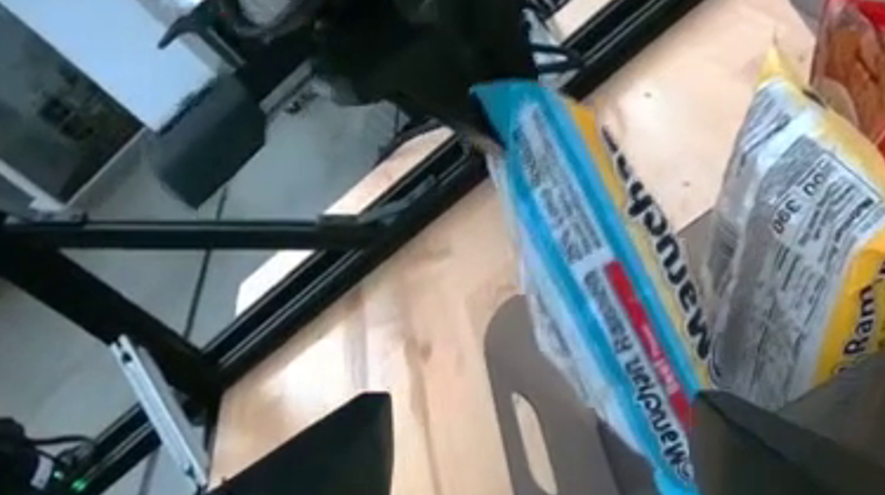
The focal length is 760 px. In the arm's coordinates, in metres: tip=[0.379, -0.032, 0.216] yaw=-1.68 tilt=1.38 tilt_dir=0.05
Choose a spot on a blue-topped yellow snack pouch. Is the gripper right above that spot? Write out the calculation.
Blue-topped yellow snack pouch: at (607, 269)
Spot straight below the gripper: below the picture
Error right in the picture ≈ -0.006 m
Error up in the picture ≈ 0.109 m
Picture right, in the arm's axes = (cos(yaw), sin(yaw)) = (cos(-1.68), sin(-1.68)) = (-0.109, -0.994)
Picture up, in the arm's axes = (-sin(yaw), cos(yaw)) = (0.994, -0.109)
Move = error right * picture right + error up * picture up = -0.006 * (-0.109, -0.994) + 0.109 * (0.994, -0.109) = (0.109, -0.006) m
Target = tip + move = (0.379, -0.032) + (0.109, -0.006) = (0.488, -0.038) m
Distance to move = sqrt(0.109^2 + (-0.006)^2) = 0.109 m
Lined up (within 0.02 m)? 0.109 >= 0.02, so no
